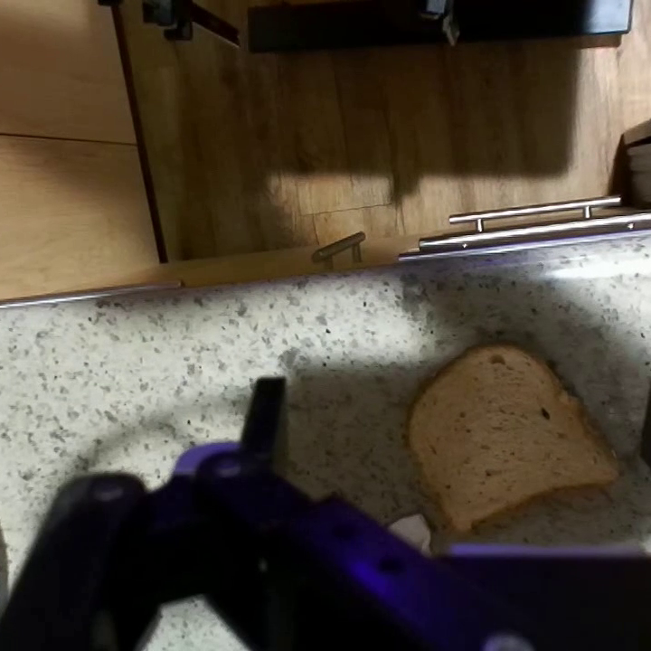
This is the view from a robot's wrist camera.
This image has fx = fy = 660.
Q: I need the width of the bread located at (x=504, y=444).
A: Probably around 92 mm.
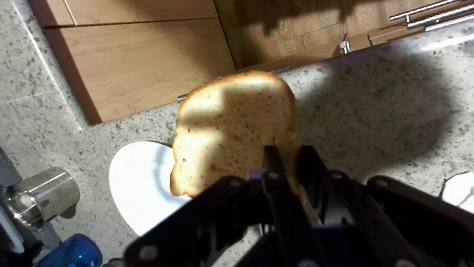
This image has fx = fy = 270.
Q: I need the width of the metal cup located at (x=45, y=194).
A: Probably around 83 mm.
